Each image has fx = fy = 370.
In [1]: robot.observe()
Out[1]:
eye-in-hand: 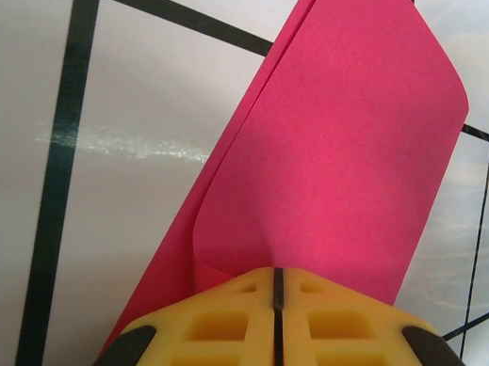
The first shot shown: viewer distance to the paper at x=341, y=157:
4 in
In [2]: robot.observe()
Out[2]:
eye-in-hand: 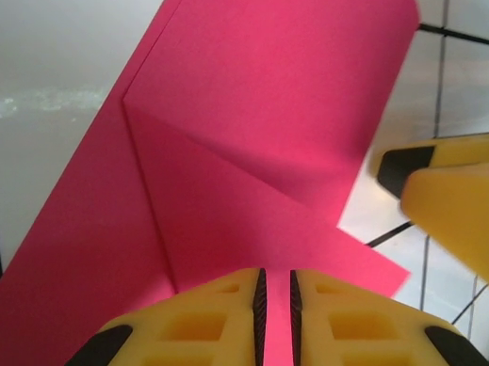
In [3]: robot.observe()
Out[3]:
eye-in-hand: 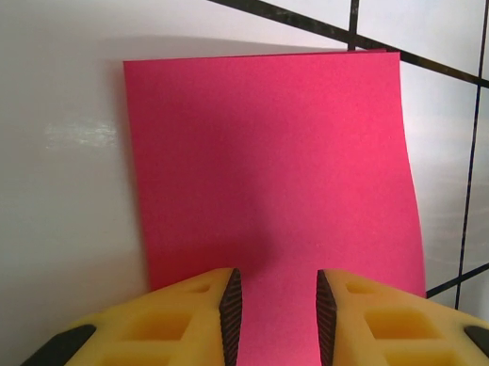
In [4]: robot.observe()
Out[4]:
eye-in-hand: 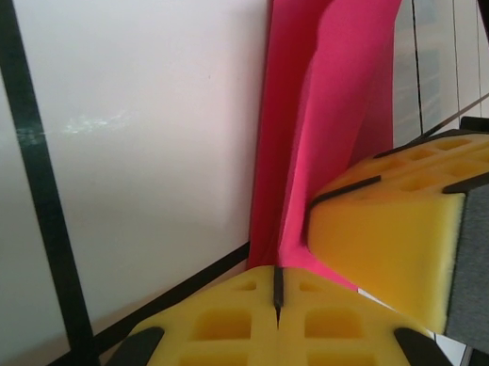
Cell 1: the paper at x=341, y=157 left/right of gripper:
Right
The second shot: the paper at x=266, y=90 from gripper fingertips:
2 in
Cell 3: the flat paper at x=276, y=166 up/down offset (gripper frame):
Up: 1 in
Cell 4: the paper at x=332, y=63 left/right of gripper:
Right
